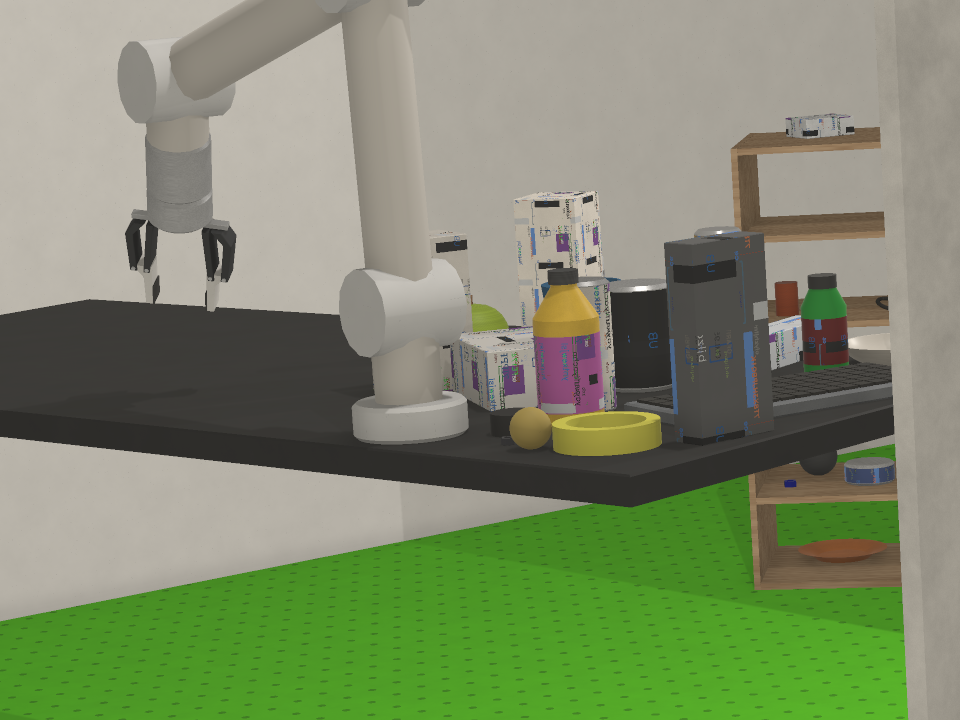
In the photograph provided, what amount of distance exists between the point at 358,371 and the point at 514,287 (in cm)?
250.3

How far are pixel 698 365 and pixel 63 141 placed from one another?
274.3 cm

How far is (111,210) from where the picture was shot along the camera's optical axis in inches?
219.72

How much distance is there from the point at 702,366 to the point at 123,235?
2770 mm

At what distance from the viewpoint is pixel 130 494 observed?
18.533ft

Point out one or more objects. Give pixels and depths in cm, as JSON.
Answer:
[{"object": "can", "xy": [640, 335], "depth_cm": 329.3}]

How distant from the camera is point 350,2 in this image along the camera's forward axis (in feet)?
9.997

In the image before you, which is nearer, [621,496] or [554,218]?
[621,496]

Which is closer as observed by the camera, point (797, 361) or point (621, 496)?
point (621, 496)

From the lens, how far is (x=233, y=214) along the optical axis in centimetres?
571.9

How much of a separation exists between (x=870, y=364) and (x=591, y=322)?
342 millimetres

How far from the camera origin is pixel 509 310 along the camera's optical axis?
19.925ft

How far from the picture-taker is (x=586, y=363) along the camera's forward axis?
3.105 meters

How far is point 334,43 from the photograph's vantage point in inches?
228.62

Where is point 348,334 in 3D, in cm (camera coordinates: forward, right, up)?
(312.5, -12.8, 2.5)

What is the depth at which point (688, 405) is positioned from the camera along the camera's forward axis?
9.776 ft

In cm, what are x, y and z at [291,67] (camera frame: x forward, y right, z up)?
(576.1, -33.9, 52.5)

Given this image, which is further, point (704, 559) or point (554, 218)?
point (704, 559)
